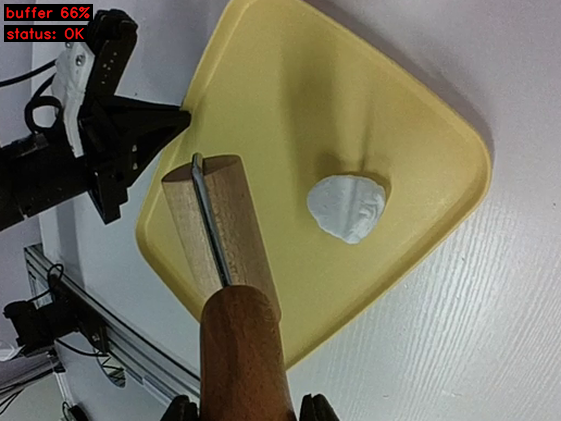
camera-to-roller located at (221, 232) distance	15cm.
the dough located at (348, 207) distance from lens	26cm.
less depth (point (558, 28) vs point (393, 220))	Point (558, 28).
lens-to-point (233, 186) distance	16cm.
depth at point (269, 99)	29cm.
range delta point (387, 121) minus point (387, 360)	-4cm.
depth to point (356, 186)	26cm.
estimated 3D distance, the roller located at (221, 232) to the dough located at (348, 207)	13cm.
